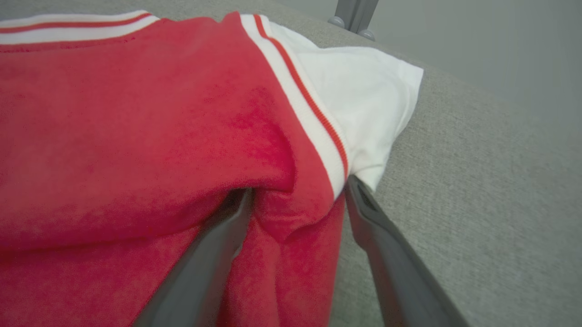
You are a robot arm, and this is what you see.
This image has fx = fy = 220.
Between point (466, 299) and point (365, 81), the one that lies farther from the camera is point (365, 81).
The image puts point (328, 228) at a depth of 10.1 cm.
The image puts point (478, 219) at a depth of 11.8 cm.
